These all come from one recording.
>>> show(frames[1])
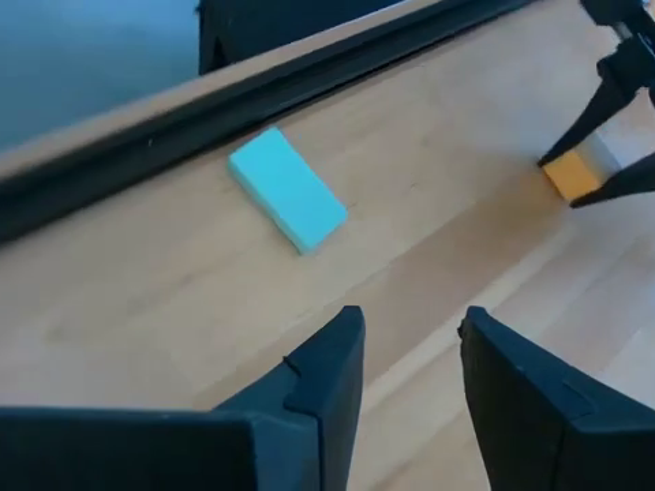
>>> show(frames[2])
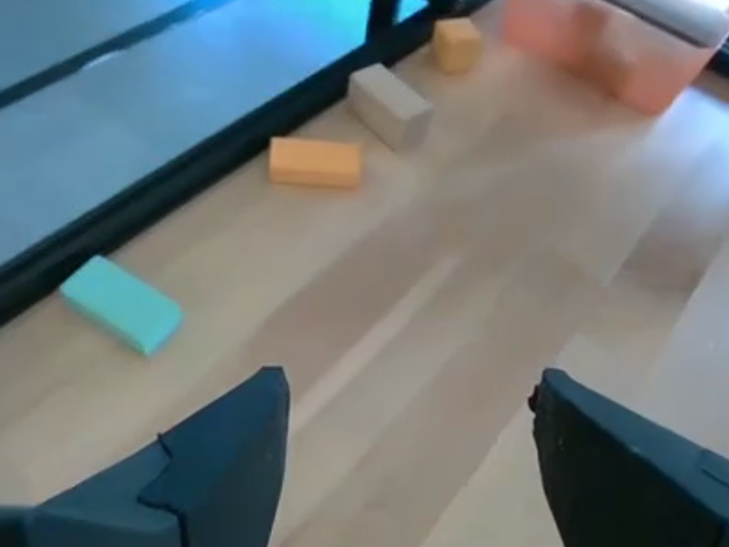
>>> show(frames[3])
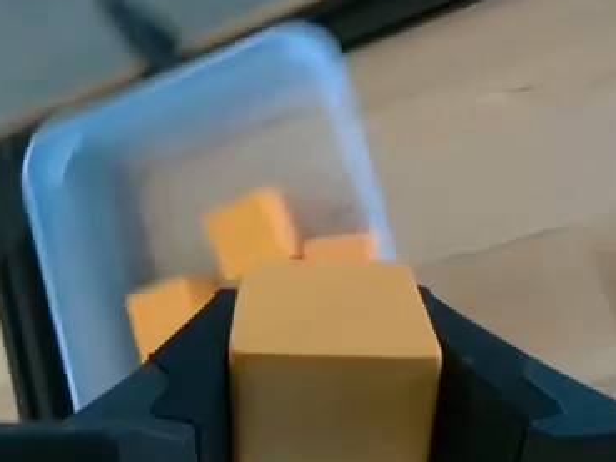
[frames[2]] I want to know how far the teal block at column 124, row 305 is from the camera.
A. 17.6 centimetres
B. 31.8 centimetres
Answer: B
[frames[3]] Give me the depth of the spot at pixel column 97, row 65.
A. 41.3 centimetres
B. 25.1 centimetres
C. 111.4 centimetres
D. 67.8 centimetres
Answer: C
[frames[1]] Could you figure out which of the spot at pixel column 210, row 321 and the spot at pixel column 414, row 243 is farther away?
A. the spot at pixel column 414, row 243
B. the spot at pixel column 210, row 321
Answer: A
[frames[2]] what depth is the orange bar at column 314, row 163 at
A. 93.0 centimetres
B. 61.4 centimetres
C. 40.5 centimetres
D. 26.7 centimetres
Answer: C
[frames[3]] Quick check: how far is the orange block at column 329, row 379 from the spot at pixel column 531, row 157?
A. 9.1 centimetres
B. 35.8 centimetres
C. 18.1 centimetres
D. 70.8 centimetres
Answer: C
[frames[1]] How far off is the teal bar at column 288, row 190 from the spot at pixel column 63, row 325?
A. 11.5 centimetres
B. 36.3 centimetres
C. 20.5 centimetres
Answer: A
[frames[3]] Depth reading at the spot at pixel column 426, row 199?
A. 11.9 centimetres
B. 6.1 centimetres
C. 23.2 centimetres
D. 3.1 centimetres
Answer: C
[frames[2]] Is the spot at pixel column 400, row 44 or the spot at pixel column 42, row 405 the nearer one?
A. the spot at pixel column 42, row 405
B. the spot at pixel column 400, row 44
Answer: A
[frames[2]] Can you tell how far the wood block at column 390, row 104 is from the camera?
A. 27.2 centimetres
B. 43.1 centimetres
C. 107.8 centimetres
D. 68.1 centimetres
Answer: B
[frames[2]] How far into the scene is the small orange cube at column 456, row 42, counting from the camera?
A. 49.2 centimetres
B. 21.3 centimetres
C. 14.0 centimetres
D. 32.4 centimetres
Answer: A
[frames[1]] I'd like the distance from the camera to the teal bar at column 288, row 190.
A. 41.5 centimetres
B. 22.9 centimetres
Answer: B
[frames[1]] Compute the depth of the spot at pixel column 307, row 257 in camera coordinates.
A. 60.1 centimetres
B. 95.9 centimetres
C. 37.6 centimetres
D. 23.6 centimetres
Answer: D
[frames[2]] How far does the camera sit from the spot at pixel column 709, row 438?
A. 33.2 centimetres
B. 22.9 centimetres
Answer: A
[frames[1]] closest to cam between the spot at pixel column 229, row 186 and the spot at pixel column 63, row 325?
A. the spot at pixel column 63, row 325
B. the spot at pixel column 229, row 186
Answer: A
